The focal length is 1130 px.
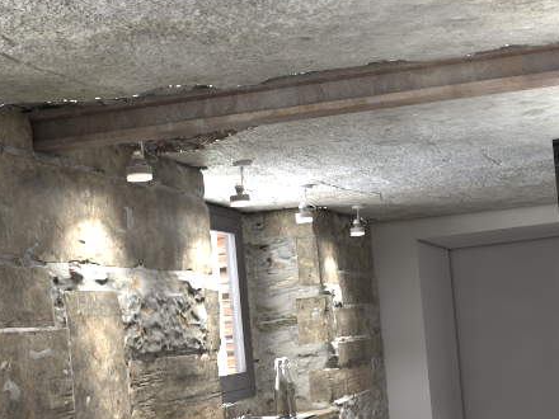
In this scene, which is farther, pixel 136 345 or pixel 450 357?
pixel 450 357

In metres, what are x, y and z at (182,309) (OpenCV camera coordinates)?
(-0.34, 0.36, 4.03)

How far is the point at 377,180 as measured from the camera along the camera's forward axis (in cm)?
519

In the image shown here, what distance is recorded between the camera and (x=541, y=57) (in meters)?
2.84

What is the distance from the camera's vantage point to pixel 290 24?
2469 mm

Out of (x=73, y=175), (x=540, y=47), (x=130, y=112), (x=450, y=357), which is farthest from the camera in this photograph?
(x=450, y=357)

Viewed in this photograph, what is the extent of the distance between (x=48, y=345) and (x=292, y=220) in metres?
2.99

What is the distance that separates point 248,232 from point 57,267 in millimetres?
2838

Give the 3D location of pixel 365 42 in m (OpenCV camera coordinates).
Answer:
(0.20, -0.39, 2.67)

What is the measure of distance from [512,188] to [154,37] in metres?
3.80

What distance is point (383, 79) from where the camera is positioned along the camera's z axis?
2.96m

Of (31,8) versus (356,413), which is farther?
(356,413)

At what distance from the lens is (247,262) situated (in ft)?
19.6

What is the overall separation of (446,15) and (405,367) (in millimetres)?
4888

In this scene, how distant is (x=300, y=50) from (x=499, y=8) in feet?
1.61

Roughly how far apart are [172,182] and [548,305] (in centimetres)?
482

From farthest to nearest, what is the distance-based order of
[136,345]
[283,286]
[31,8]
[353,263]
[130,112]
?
[353,263], [283,286], [136,345], [130,112], [31,8]

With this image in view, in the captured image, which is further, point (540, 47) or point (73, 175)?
point (73, 175)

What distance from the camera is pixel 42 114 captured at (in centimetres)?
322

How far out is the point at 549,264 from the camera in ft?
27.0

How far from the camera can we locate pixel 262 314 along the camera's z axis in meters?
6.02

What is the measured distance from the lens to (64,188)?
3319 millimetres

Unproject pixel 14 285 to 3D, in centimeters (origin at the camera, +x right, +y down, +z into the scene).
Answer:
(-69, 20, 299)
